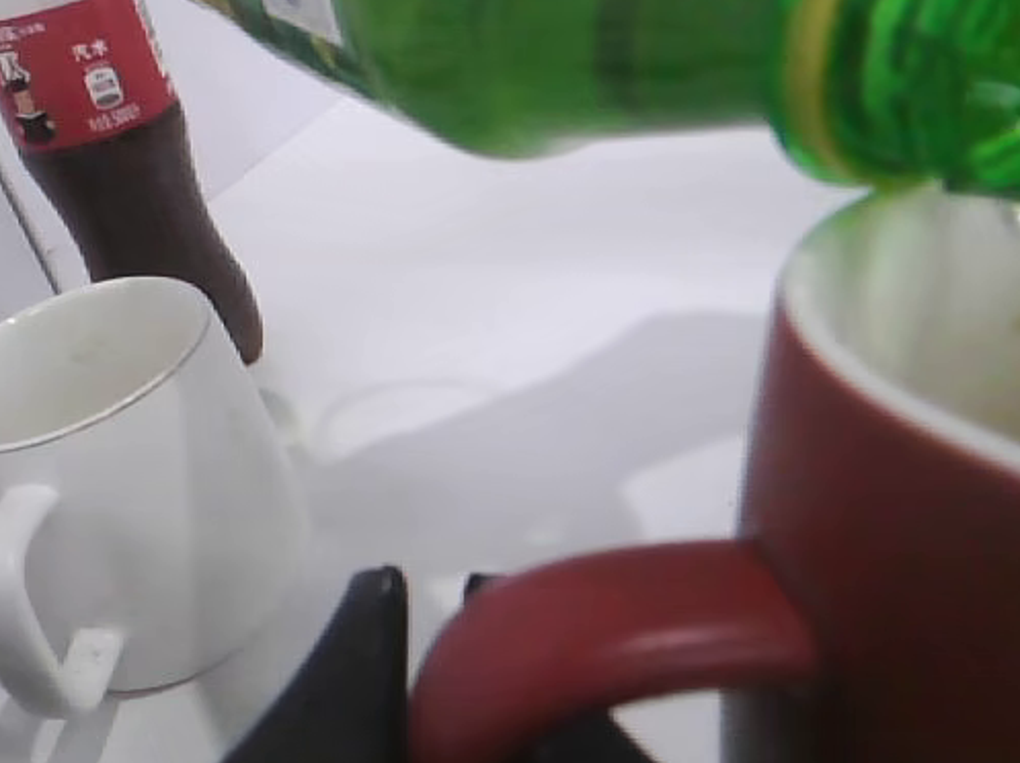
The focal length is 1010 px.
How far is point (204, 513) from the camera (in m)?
0.269
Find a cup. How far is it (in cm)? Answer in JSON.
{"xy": [875, 622], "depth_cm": 7.0}
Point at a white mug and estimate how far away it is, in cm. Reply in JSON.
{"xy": [109, 458], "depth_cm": 24.8}
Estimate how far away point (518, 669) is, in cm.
7.6
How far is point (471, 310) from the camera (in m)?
0.417
